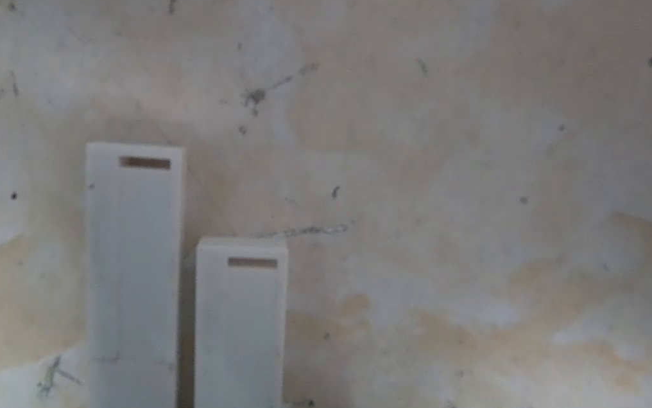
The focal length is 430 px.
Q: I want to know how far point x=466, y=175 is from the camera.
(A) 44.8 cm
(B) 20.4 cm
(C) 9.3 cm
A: (C) 9.3 cm
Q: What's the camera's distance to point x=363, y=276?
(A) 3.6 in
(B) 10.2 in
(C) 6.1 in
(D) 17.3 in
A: (A) 3.6 in
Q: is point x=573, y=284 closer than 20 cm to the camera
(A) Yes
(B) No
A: (A) Yes
